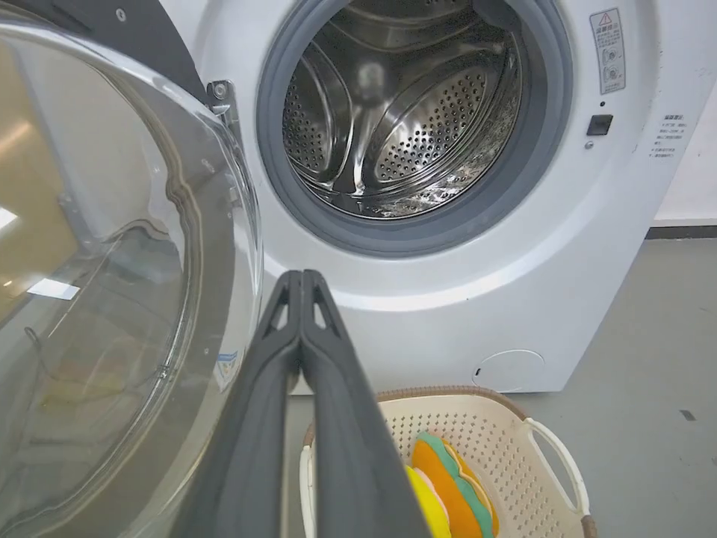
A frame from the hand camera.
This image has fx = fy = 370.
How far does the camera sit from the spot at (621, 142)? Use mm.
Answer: Its depth is about 432 mm.
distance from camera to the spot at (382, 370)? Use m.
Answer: That's 0.619 m.
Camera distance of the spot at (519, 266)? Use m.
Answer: Roughly 0.519 m.
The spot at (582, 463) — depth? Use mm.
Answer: About 610 mm from the camera.
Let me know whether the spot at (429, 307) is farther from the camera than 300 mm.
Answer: yep
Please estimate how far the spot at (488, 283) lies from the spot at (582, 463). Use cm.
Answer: Looks like 33.9 cm.
